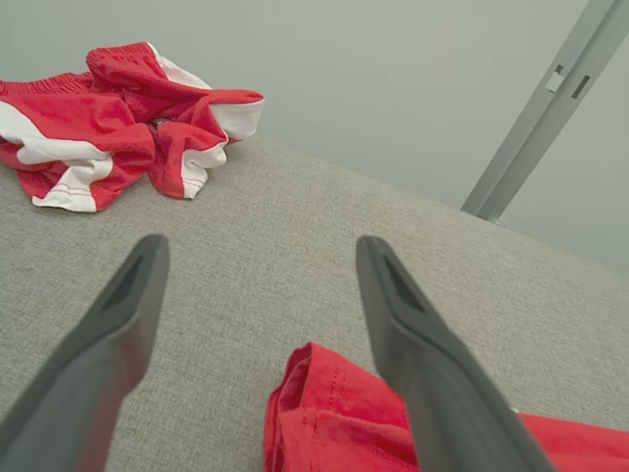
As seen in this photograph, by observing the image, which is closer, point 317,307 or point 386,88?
point 317,307

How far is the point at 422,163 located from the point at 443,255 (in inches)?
15.74

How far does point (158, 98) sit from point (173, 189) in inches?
3.65

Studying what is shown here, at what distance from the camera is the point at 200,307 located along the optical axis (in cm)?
24.6

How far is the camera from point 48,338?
0.20m

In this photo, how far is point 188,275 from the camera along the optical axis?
26.1 centimetres

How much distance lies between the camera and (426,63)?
2.269 ft

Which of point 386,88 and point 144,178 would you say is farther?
point 386,88

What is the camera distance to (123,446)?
18.0 centimetres

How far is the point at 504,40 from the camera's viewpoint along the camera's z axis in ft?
2.22

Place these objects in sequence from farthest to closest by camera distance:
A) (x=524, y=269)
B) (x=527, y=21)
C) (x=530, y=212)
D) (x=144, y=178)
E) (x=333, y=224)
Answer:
(x=530, y=212) → (x=527, y=21) → (x=524, y=269) → (x=333, y=224) → (x=144, y=178)

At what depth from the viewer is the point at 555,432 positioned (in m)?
0.27

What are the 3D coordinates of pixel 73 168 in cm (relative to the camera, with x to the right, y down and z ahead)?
(-14.7, -4.2, 27.0)

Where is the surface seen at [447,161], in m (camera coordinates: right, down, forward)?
(0.203, -0.116, 0.760)

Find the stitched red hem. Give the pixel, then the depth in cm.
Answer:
[344, 461], 19.9 cm

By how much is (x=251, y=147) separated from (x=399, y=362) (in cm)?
36.6

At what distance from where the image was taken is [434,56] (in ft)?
2.25

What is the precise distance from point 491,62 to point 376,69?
0.16m
